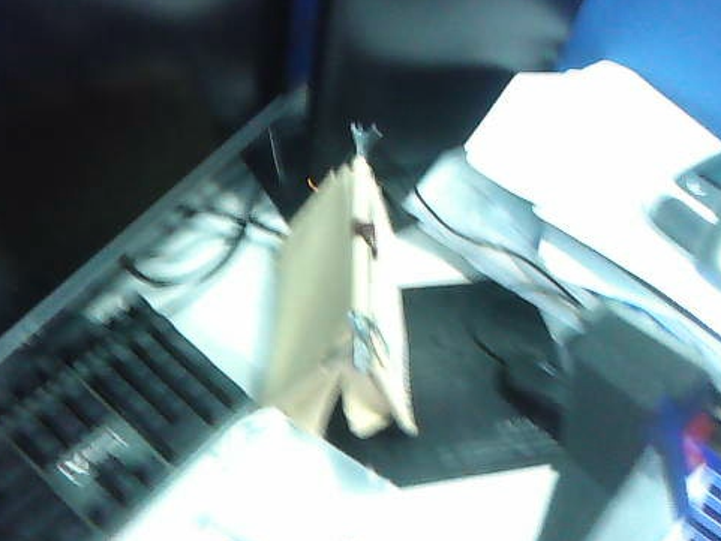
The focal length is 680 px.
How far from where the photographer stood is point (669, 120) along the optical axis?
74.8 cm

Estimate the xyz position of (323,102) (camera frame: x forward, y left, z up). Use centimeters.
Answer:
(58.0, 3.2, 14.2)

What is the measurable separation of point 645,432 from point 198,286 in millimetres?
549

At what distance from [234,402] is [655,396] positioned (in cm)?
43.3

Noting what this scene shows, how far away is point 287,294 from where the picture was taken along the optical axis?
0.597 meters

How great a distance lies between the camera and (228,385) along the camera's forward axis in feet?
1.740

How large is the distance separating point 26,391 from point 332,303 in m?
0.229

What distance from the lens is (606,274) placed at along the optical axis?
2.088 ft

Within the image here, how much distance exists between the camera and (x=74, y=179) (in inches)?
15.41

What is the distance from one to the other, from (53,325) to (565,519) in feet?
1.566

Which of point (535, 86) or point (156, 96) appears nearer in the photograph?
point (156, 96)

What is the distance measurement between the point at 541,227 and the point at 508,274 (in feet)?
0.192

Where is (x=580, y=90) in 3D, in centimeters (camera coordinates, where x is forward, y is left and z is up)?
(75.1, -24.0, 19.6)

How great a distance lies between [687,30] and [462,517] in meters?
0.525

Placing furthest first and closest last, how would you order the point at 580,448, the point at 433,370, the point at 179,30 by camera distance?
the point at 433,370
the point at 179,30
the point at 580,448

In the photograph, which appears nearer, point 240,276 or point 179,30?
point 179,30

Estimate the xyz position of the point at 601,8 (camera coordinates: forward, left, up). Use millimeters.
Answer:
(727, -253, 275)

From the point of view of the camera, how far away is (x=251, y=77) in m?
0.528

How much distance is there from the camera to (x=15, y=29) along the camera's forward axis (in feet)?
0.998

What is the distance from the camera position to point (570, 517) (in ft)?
0.452

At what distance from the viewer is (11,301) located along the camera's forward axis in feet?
1.282

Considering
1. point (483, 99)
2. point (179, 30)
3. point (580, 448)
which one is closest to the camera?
point (580, 448)

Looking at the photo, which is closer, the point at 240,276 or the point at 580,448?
the point at 580,448
